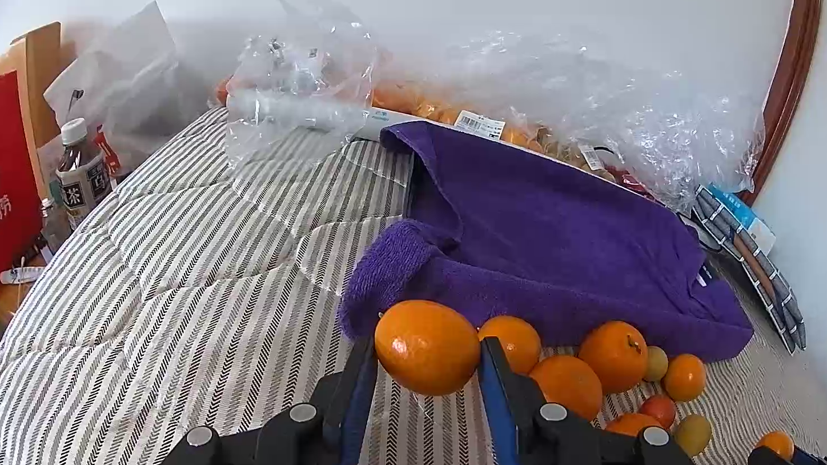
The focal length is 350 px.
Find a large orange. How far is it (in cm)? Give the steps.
Pixel: (427, 345)
Edges: (377, 322), (473, 370)
Span in pixels = sqrt((473 - 377)**2 + (370 - 322)**2) = 107 px
Physical span ~ 3.5 cm
Distance from the camera = focal length * physical span / span in pixels = 350 * 3.5 / 107 = 11.4 cm
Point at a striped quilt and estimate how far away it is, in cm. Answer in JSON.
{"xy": [189, 304], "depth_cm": 15.3}
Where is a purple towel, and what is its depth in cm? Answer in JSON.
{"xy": [506, 229], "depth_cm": 27.5}
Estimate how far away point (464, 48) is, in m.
0.41
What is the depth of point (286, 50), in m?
0.28
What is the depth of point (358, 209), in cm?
25.5
